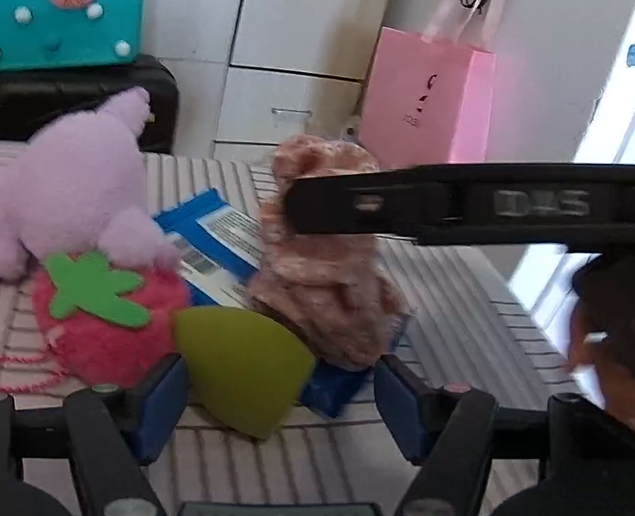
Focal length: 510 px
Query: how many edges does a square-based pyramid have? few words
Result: 8 edges
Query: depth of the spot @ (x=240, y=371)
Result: 16.3 cm
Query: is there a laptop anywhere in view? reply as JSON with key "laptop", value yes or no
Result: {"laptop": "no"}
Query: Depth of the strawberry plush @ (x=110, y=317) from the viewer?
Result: 15.8 cm
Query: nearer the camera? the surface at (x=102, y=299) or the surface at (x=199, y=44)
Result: The surface at (x=102, y=299)
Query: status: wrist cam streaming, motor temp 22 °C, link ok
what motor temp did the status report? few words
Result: 22 °C
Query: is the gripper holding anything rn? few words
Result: Nothing clearly held, jaws open
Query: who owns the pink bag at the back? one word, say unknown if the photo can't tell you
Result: Unknown
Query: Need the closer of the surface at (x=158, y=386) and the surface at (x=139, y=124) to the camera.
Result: The surface at (x=158, y=386)
